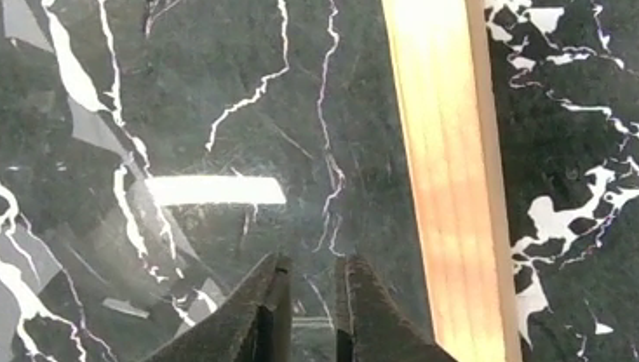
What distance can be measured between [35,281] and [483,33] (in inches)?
6.15

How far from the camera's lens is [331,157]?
0.18m

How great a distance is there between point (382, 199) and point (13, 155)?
0.357ft

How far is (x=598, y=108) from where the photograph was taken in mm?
158

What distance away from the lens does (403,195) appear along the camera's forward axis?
0.18m

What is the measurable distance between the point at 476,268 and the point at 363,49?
0.06m

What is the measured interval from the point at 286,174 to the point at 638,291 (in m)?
0.09

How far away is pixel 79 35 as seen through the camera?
0.20 m

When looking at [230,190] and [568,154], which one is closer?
[568,154]

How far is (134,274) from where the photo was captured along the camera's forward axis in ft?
0.72

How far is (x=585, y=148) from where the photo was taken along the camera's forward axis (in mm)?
162

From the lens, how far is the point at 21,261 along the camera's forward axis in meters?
0.23

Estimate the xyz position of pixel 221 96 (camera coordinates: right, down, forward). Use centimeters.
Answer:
(-2.4, -2.1, 18.8)

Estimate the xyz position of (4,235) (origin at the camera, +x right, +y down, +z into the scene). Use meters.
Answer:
(-0.095, 0.017, 0.231)

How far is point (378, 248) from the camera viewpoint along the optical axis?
0.19 meters

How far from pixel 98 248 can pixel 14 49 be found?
2.34 inches

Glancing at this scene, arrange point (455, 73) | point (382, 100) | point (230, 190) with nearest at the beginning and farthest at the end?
point (455, 73), point (382, 100), point (230, 190)

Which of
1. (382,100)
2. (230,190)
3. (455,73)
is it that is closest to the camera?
(455,73)

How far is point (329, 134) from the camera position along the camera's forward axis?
0.18m

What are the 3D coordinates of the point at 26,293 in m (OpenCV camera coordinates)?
(-0.091, 0.035, 0.237)

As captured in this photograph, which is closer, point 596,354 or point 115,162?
point 596,354

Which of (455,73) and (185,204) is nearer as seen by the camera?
(455,73)
